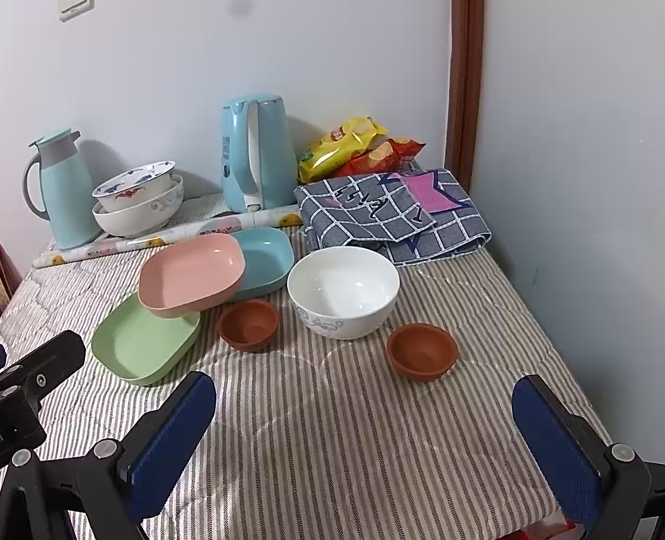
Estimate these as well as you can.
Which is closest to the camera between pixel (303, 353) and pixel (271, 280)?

pixel (303, 353)

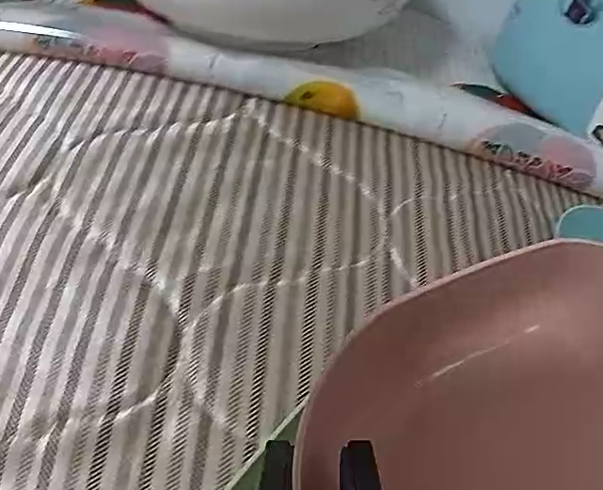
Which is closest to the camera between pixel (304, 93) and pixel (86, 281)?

pixel (86, 281)

